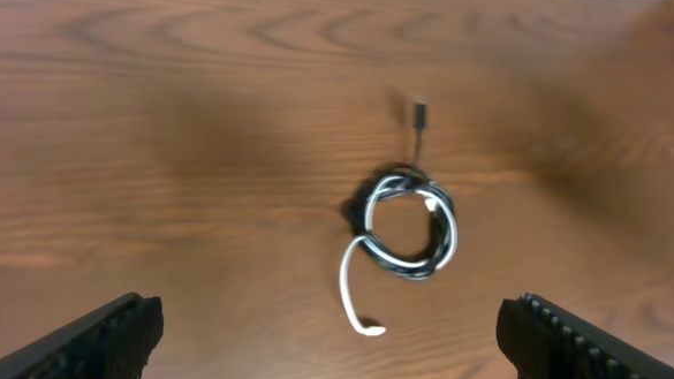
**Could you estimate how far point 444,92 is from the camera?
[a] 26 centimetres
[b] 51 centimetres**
b

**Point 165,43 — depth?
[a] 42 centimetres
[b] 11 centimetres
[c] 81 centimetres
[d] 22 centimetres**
a

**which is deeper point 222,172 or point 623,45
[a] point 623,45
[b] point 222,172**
a

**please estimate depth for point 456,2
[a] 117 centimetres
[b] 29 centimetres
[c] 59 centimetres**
c

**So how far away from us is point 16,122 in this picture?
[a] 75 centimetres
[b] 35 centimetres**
b

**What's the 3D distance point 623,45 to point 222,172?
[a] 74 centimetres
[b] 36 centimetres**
a

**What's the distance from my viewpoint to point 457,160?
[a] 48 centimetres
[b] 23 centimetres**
a

